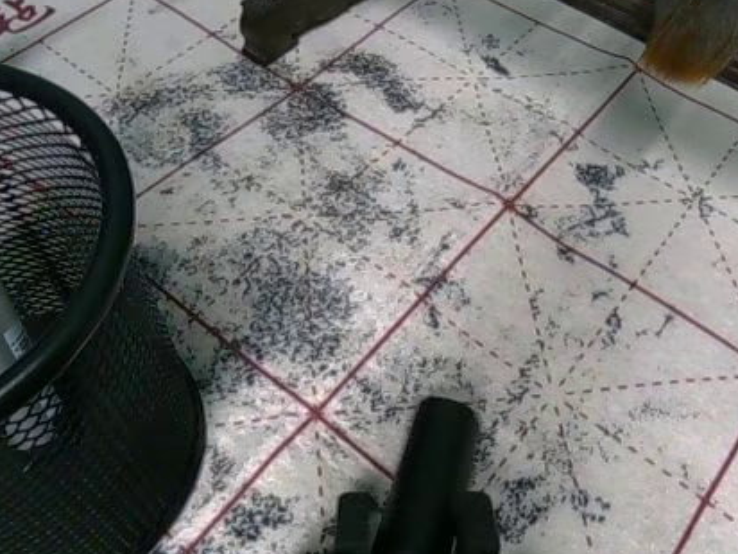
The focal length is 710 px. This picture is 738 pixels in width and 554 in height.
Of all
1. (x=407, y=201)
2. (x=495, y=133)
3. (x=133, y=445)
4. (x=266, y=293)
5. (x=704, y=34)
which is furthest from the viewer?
(x=495, y=133)

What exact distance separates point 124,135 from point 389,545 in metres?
0.18

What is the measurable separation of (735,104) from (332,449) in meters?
0.21

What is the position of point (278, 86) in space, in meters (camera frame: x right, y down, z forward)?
(-0.036, -0.075, 0.280)

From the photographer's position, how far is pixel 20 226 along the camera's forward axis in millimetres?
181

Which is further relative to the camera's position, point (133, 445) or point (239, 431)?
point (239, 431)

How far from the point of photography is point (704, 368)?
0.701 feet

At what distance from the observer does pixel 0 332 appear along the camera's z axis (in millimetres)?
157

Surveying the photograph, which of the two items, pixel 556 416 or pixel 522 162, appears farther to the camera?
pixel 522 162

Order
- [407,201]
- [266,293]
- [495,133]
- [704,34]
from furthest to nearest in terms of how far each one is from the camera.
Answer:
[495,133] → [407,201] → [266,293] → [704,34]

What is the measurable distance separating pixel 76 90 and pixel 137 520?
0.588ft

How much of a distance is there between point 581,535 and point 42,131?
163 mm

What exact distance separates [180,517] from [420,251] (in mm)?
110

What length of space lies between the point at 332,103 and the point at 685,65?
0.13 m

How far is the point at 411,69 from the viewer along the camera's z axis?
28.8 centimetres

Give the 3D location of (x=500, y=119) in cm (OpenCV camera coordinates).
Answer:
(5.1, -6.1, 27.3)

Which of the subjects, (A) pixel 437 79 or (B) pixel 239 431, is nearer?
(B) pixel 239 431

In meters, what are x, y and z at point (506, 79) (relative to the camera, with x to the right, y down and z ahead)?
(0.056, -0.080, 0.286)

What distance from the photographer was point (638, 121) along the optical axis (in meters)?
0.28

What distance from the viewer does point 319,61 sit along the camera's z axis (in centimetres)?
29.0

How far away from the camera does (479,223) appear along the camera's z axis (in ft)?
0.80

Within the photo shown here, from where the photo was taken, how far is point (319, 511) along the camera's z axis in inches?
7.34

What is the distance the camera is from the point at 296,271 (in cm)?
22.9
